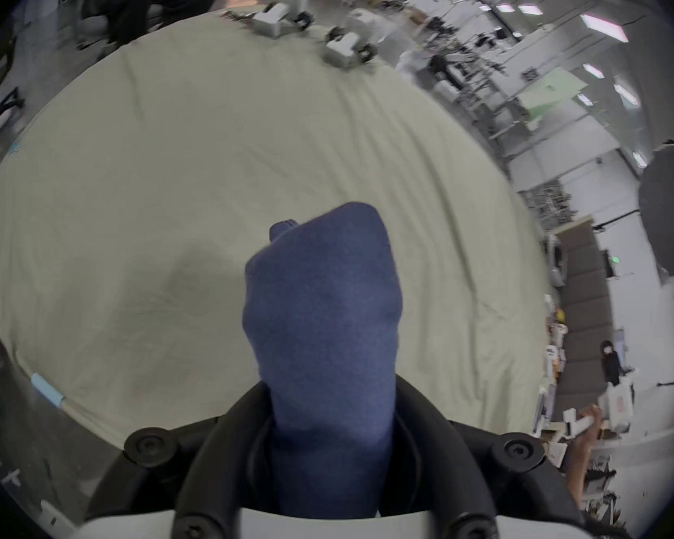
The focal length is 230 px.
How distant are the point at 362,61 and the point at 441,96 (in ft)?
9.387

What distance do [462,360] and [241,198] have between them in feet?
1.432

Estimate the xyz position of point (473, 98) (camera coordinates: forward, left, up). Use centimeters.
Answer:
(275.7, -235.7, 292.2)

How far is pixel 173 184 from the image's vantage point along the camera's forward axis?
0.205m

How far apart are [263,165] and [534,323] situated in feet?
3.167

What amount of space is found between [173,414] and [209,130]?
1.101 feet

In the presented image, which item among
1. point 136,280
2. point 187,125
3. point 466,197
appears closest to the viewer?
point 136,280

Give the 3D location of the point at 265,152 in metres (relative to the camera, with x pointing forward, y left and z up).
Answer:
(0.273, 0.096, 0.156)

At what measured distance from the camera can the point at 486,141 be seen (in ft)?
8.877

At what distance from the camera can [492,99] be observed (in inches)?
125.84

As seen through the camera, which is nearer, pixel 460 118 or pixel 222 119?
pixel 222 119

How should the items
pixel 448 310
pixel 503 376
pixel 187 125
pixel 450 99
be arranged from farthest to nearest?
pixel 450 99
pixel 503 376
pixel 448 310
pixel 187 125

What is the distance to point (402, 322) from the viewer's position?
0.309m

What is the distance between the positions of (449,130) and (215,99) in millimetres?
739

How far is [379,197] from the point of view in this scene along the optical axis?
0.352 metres

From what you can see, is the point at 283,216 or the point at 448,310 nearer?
the point at 283,216

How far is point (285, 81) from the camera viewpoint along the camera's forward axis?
0.333 metres

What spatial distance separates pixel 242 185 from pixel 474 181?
67.3cm

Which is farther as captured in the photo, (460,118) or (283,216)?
(460,118)

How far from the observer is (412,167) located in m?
0.430

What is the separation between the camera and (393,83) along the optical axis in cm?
55.4

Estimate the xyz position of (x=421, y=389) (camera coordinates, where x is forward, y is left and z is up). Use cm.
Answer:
(29.8, -12.5, -17.8)

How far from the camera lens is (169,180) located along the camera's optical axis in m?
0.203
